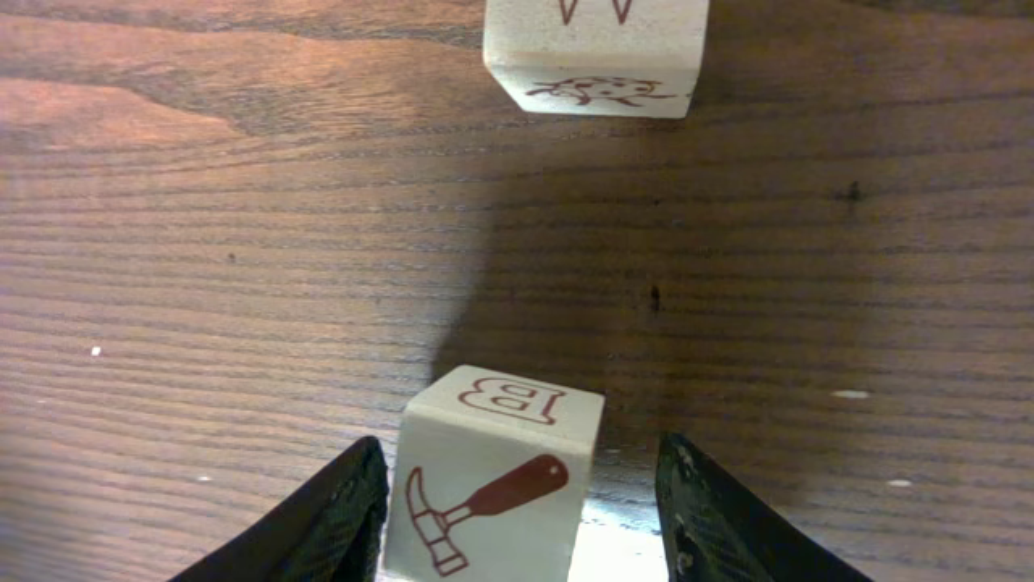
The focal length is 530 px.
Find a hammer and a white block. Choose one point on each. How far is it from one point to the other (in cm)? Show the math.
Hammer: pixel (537, 477), depth ≈ 7.8 cm
White block: pixel (496, 442), depth ≈ 7.9 cm
Offset in the image plane ≈ 0.8 cm
Depth offset = 7.9 − 7.8 = 0.1 cm
Total distance = √(offset in the image plane² + depth offset²) = √(0.8² + 0.1²) = 0.8 cm
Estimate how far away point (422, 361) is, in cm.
11.4
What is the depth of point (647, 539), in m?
0.106
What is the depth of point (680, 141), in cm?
9.8
